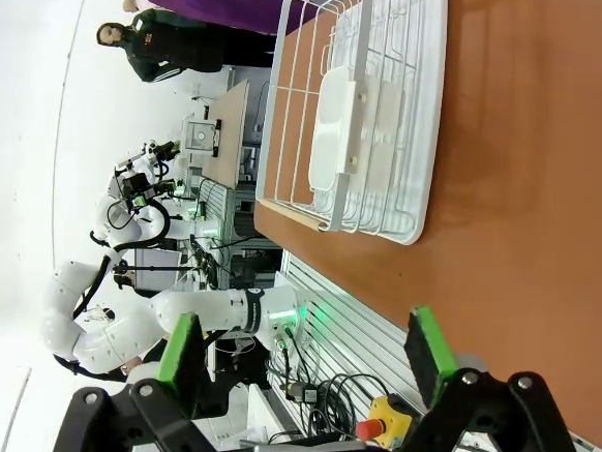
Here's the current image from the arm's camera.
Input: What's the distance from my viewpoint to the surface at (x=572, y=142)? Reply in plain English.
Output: 1.0 ft, roughly.
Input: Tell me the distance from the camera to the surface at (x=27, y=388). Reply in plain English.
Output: Maybe 10.1 ft.
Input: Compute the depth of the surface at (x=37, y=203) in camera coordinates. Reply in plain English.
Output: 11.6 ft, roughly.
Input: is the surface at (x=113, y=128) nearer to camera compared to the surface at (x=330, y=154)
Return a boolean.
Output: false
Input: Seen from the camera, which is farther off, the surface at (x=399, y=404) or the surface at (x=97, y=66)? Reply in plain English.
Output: The surface at (x=97, y=66) is farther.
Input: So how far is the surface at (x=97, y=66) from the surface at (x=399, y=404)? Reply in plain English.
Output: Around 14.6 ft.
